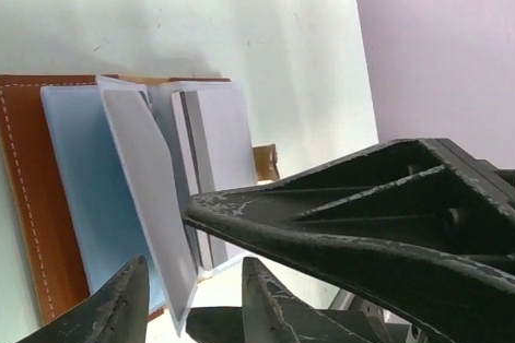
Question: Gripper needs to go left or right to reach the light blue card near (88, 189)?
Answer: left

Question: How far should the hand move laterally to line up with the brown card holder near (20, 181)? Give it in cm. Round it.
Answer: left 6 cm

Question: Gripper aimed at the whitish card near (225, 133), within 1.5 cm? (Y/N)
Answer: N

Question: What's the lateral misalignment of the grey card near (147, 193) relative to the jaws? Give it in cm. Round it.
Answer: left 2 cm

Question: Determine if the end effector, advanced 2 cm along its pointing direction, would still be short of the grey card near (147, 193). (Y/N)
Answer: Y

